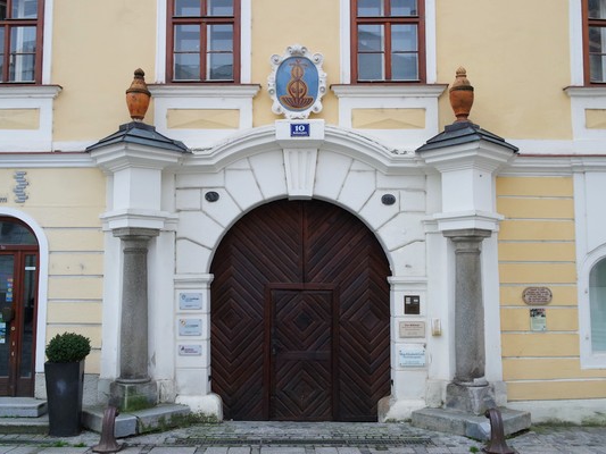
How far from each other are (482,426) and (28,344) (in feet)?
18.1

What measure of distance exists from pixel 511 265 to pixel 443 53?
2797 mm

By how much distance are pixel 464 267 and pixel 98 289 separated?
14.5 feet

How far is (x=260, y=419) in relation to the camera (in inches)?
302

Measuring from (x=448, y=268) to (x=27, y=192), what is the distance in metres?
5.32

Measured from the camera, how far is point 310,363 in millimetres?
7713

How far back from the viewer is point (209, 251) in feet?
25.0

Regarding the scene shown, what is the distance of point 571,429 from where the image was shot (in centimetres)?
738

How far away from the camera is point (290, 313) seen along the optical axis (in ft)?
25.4

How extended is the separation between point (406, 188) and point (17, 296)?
16.6 feet

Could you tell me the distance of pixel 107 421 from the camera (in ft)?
20.8

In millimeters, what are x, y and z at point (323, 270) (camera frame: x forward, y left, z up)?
(7802, -258, -553)

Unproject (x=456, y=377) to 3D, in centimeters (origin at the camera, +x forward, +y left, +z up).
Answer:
(727, -180, -176)

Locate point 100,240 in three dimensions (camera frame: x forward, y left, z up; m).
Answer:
(7.63, 2.51, -0.16)

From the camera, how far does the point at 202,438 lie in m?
6.75

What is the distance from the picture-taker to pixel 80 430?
273 inches

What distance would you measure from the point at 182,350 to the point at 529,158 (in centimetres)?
492

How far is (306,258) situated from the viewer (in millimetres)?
7806
